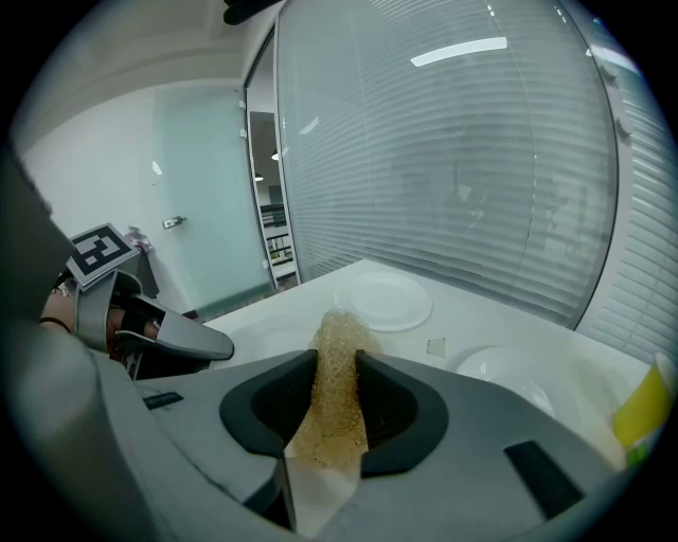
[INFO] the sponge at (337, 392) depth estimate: 9.3 centimetres.
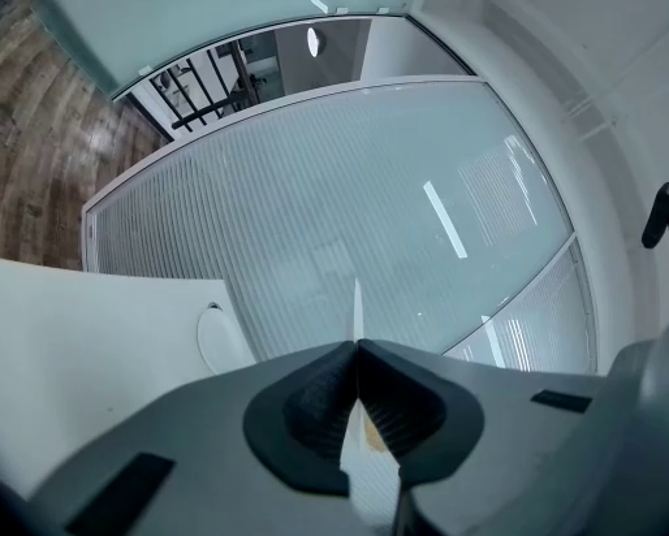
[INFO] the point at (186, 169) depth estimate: 59.1 centimetres.
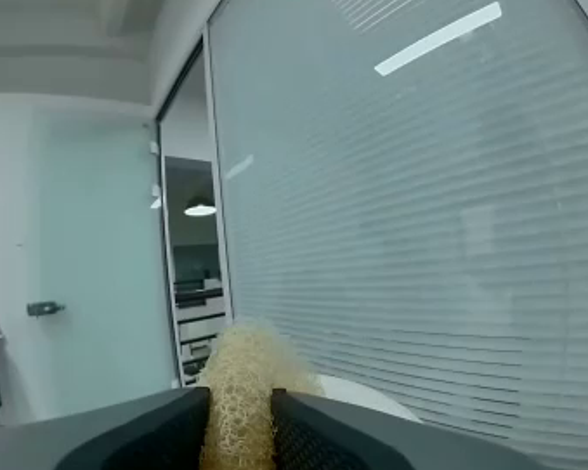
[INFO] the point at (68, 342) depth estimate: 116.4 centimetres.
